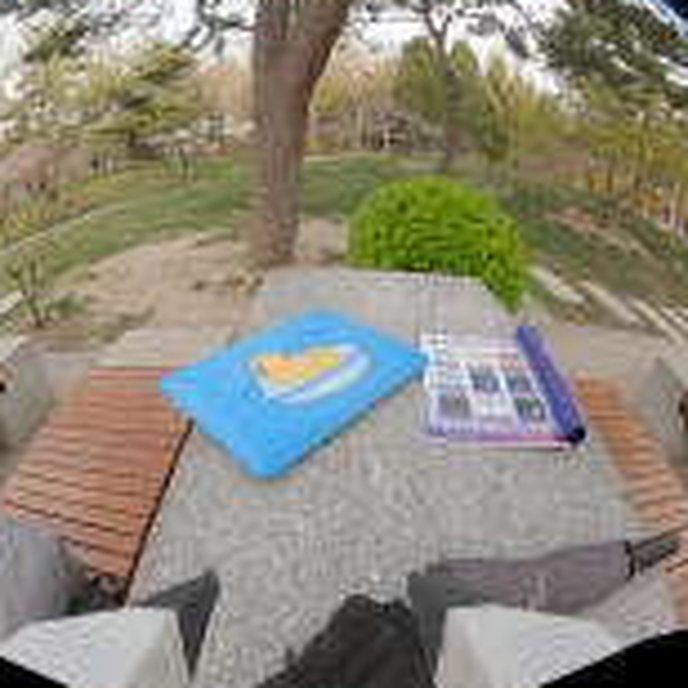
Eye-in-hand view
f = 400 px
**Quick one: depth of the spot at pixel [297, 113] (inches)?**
92.8 in

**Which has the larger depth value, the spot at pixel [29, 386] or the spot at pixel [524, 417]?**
the spot at pixel [29, 386]

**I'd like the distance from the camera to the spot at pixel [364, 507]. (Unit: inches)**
14.7 in

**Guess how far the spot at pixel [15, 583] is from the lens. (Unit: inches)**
15.2 in

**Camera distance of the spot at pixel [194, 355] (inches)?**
52.5 in

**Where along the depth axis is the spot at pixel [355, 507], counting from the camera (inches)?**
14.7 in

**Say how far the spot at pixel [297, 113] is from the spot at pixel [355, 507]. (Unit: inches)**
105.7 in

